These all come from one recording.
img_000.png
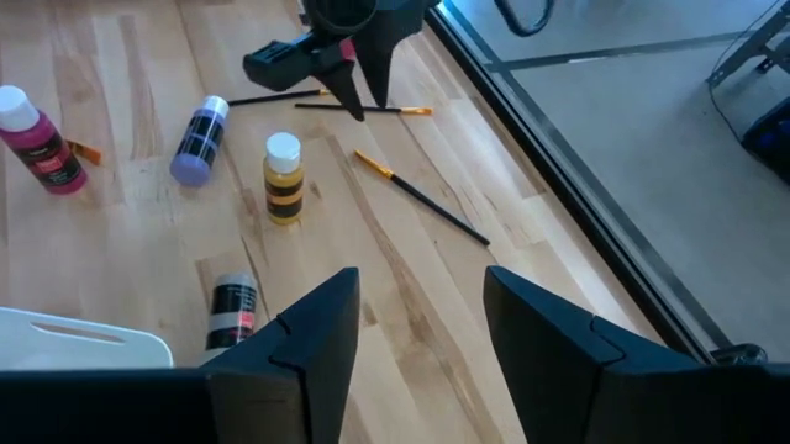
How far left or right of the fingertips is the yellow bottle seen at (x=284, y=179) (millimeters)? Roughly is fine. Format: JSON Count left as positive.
{"left_mm": 102}
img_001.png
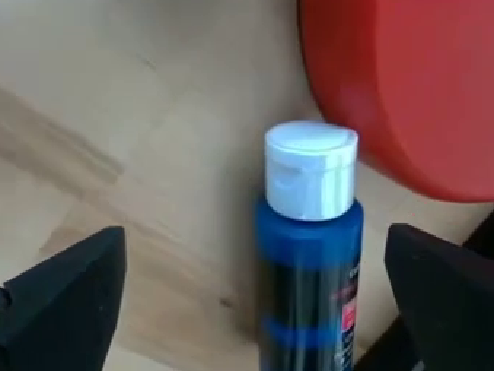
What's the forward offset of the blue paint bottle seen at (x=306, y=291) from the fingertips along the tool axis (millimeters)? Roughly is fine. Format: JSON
{"value_mm": 28}
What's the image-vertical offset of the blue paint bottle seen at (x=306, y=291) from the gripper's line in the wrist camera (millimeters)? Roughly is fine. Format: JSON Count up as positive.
{"up_mm": -31}
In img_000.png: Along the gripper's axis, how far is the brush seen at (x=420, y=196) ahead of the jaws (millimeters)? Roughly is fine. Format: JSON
{"value_mm": 325}
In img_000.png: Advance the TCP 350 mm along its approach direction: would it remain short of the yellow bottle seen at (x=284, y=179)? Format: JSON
{"value": false}
